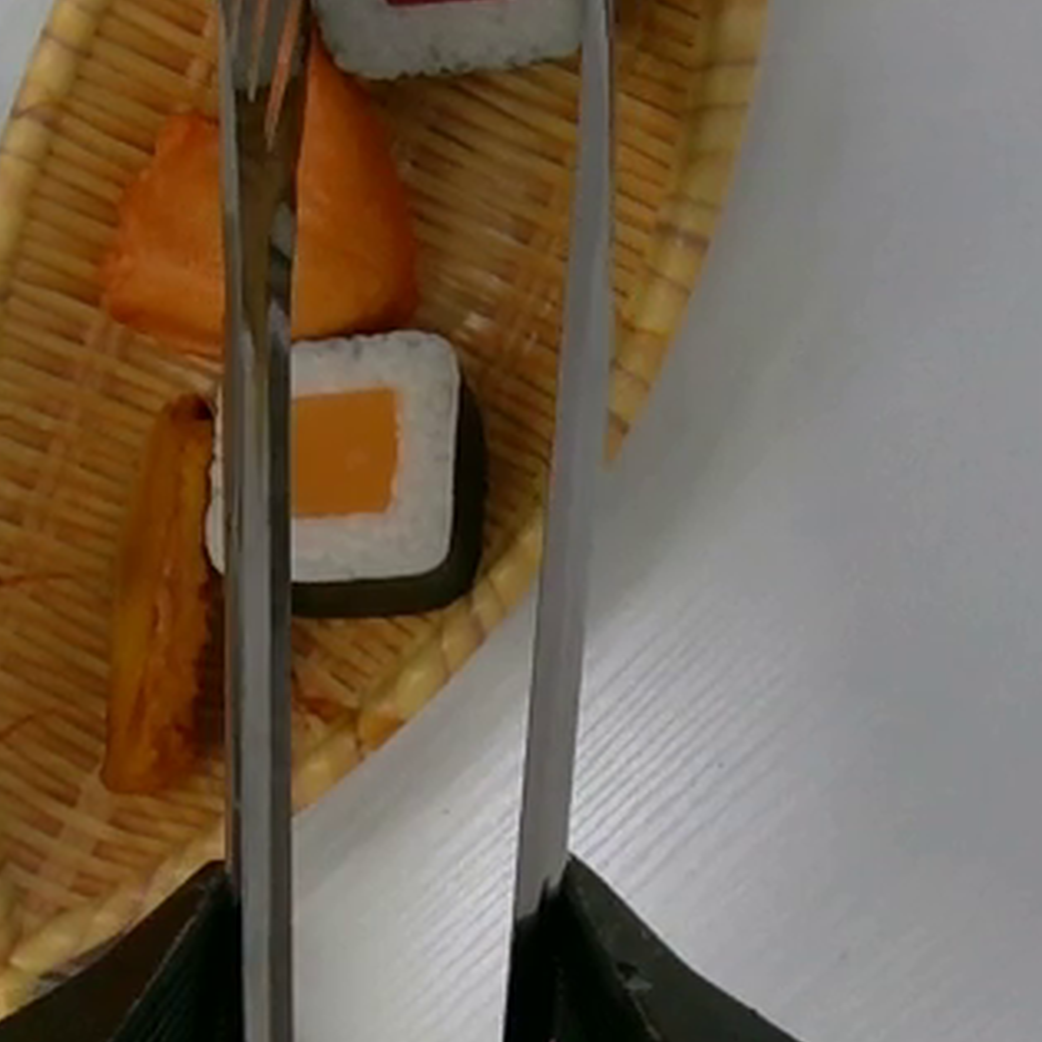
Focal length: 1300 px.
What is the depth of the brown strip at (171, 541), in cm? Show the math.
True span ~ 6.7 cm
Opposite edges: (157, 792), (179, 399)
Span in the image = sqrt((179 - 157)**2 + (792 - 399)**2) = 394 px
Depth = focal length * true span / span in the image = 1300 * 6.7 / 394 = 22.1 cm
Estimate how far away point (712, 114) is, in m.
0.192
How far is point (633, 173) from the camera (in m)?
0.204
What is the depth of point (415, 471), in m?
0.200
